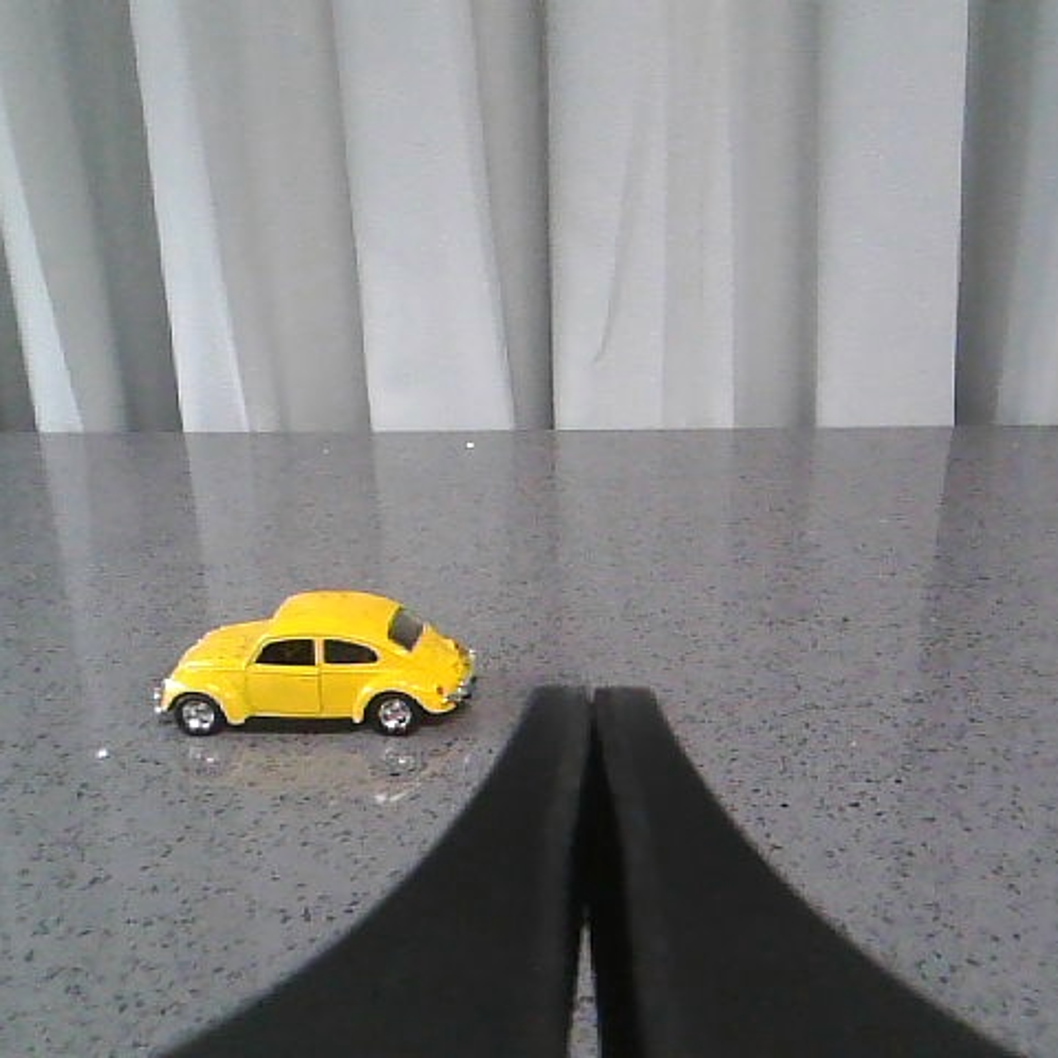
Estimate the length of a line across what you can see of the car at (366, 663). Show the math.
Real size ≈ 10.4 cm
Edge pixels: (179, 663), (472, 663)
Apparent size = 472 − 179 = 293 px
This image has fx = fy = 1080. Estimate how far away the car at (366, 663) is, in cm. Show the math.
Depth = focal length × real size / apparent size = 1080 × 10.4 / 293 = 38.3 cm
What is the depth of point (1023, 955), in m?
0.280
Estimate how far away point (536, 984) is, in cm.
6.3
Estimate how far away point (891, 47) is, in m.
0.672
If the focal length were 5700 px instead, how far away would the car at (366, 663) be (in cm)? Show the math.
Depth = focal length × real size / apparent size = 5700 × 10.4 / 293 = 202.3 cm
